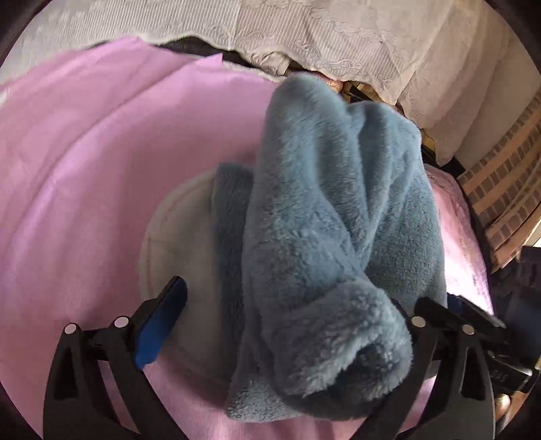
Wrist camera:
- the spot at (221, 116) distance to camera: 0.22 m
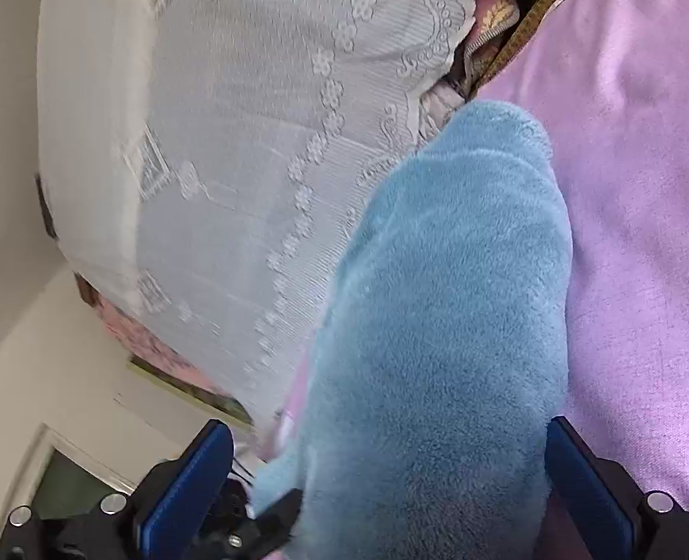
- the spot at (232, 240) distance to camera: 0.85 m
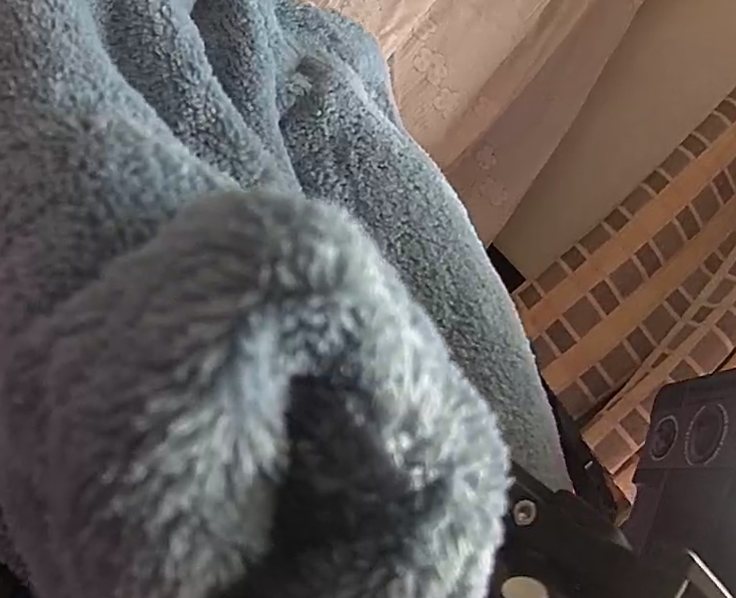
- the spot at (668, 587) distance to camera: 0.10 m
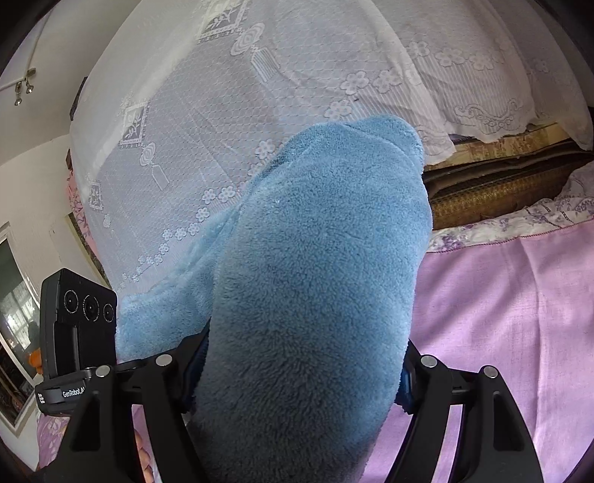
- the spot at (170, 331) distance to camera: 0.12 m
